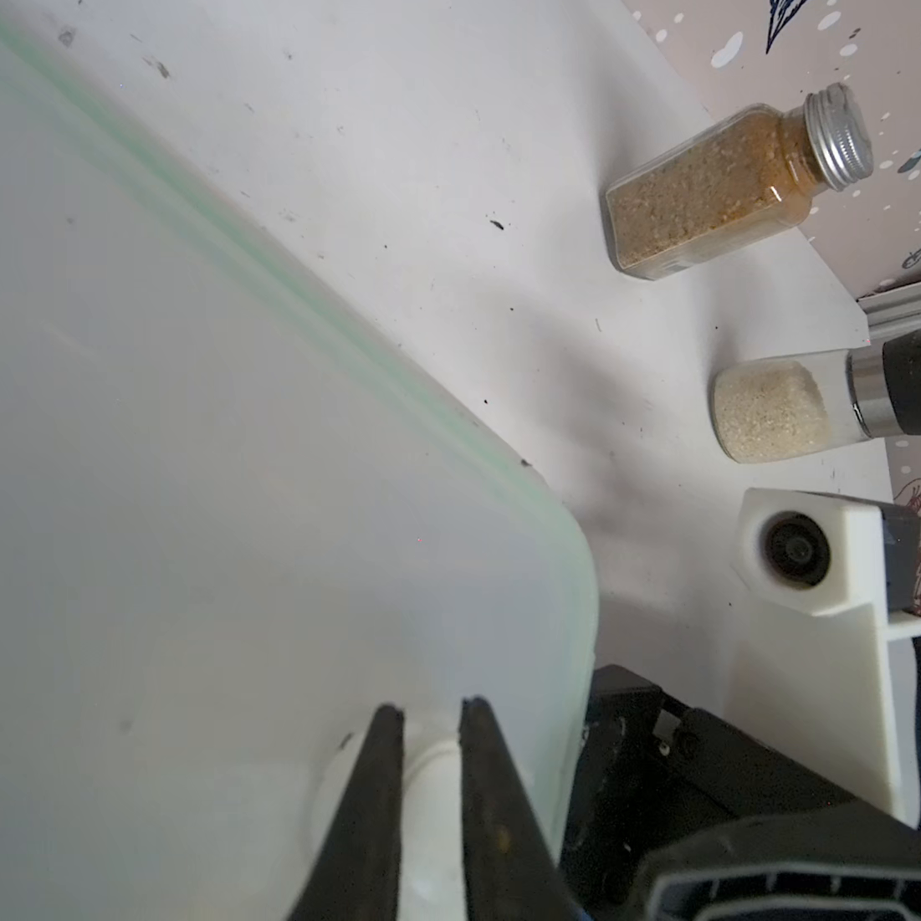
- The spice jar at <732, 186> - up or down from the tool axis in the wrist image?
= up
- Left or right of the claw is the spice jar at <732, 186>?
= right
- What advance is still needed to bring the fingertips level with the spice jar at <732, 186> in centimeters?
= 22.4
